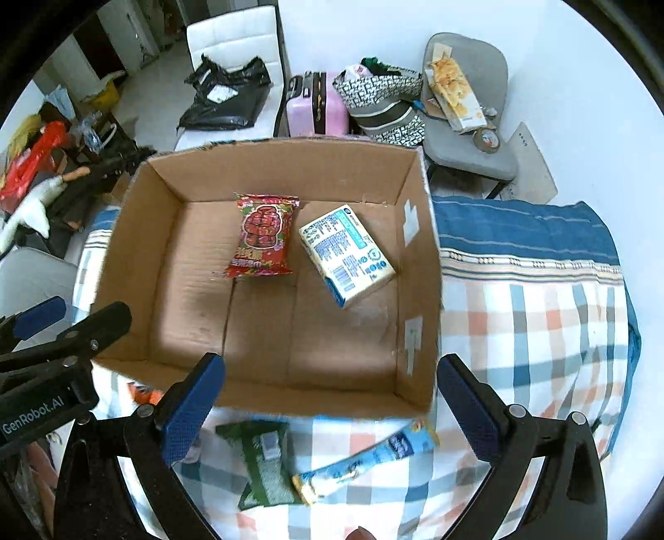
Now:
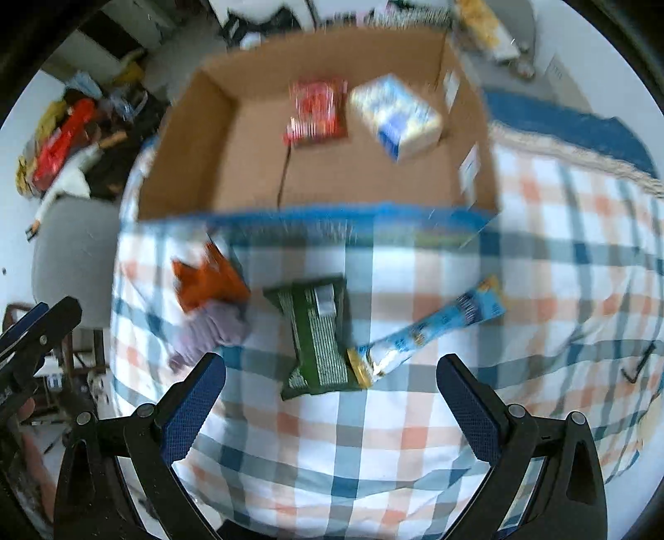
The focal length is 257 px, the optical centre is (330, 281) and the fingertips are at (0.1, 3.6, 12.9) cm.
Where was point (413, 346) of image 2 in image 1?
[348, 478]
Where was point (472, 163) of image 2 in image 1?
[416, 331]
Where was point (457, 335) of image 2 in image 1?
[390, 466]
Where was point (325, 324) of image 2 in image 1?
[271, 465]
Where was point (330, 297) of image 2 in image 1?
[275, 443]
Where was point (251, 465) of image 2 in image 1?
out of view
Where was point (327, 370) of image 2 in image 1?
[275, 497]
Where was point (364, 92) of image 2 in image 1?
[315, 232]
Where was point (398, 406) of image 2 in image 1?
[339, 513]
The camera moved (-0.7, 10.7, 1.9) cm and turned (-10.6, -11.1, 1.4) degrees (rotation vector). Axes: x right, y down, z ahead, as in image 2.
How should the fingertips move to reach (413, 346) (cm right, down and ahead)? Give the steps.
Match in image 1: (348, 478)
Lens distortion: too large to triangulate
Depth ≈ 22.7 cm
Right of the camera ≈ 7.8 cm
Down from the camera ≈ 6.1 cm
From the fingertips = (right, down, depth) − fingertips = (7.8, 6.1, 22.7) − (0.1, 3.6, 12.9) = (7.7, 2.5, 9.8) cm
Between the fingers? no
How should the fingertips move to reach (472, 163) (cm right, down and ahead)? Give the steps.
Match in image 1: (416, 331)
Lens distortion: too large to triangulate
Depth ≈ 16.9 cm
Right of the camera ≈ 11.6 cm
Down from the camera ≈ -9.6 cm
From the fingertips = (right, down, depth) − fingertips = (11.6, -9.6, 16.9) − (0.1, 3.6, 12.9) = (11.5, -13.2, 4.0) cm
Between the fingers? no
